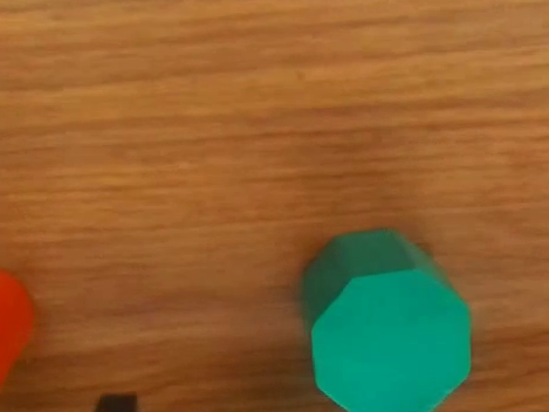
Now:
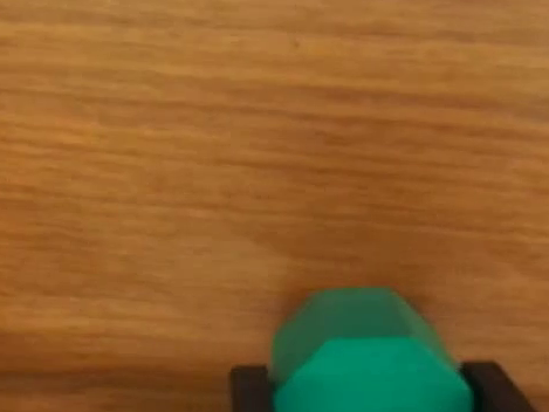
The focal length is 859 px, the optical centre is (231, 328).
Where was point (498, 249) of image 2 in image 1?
[490, 219]
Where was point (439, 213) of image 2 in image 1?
[438, 196]
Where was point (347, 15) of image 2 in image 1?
[340, 45]
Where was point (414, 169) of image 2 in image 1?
[413, 163]
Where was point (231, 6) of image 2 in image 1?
[241, 51]
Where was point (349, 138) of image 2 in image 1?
[355, 146]
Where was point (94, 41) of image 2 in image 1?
[127, 97]
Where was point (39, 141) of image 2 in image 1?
[90, 187]
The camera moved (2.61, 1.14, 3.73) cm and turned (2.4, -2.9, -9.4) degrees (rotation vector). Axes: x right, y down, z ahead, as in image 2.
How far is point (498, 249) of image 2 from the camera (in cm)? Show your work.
In image 1: (490, 219)
Lens distortion: small
Corrected for the turn = (490, 219) rotated by (-2.4, 2.9, 9.4) degrees = (549, 302)
Parallax in y = 302 - 249 = 53 px
Pixels from centre = 302 - 328 = -26 px
Depth = (focal length × move down - pixels from centre × move ahead) / parallax = (859 × 1.14 - (-26) × 3.73) / 53 = (979.26 - (-96.98)) / 53 = 1076.24 / 53 = 20.3 cm
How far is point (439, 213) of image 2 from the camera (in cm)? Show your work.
In image 1: (438, 196)
Lens distortion: small
Corrected for the turn = (438, 196) rotated by (-2.4, 2.9, 9.4) degrees = (499, 270)
Parallax in x = 499 - 439 = 60 px
Pixels from centre = 499 - 231 = 268 px
Depth = (focal length × move right - pixels from centre × move ahead) / parallax = (859 × 2.61 - 268 × 3.73) / 60 = (2241.99 - 999.64) / 60 = 1242.35 / 60 = 20.7 cm
